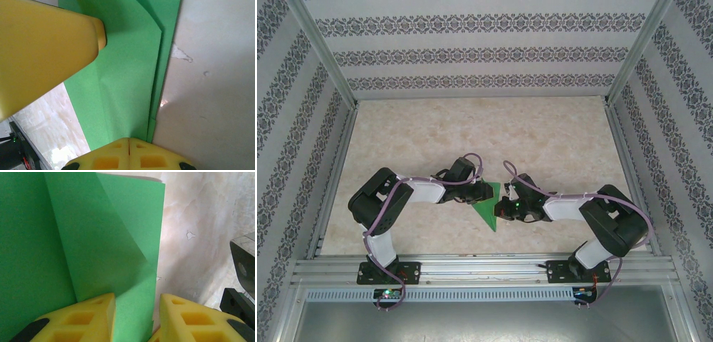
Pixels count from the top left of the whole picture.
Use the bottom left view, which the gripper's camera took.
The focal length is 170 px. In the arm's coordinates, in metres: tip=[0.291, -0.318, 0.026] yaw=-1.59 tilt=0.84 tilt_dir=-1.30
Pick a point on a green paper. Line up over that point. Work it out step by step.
Green paper: pixel (30, 247)
Going straight down, the gripper lands at: (130, 297)
Gap right in the picture ≈ -0.046 m
Gap up in the picture ≈ 0.039 m
Picture right, in the arm's axes = (cos(yaw), sin(yaw)) = (cos(-1.59), sin(-1.59)) = (-0.019, -1.000)
Picture up, in the arm's axes = (-sin(yaw), cos(yaw)) = (1.000, -0.019)
Move = gap right · picture right + gap up · picture up = -0.046 · (-0.019, -1.000) + 0.039 · (1.000, -0.019) = (0.040, 0.045) m
Goal = tip + move = (0.291, -0.318) + (0.040, 0.045) = (0.331, -0.273) m
Distance to move = √(0.040² + 0.045²) = 0.060 m
Already lined up (within 0.02 m)? 0.060 ≥ 0.02, so no
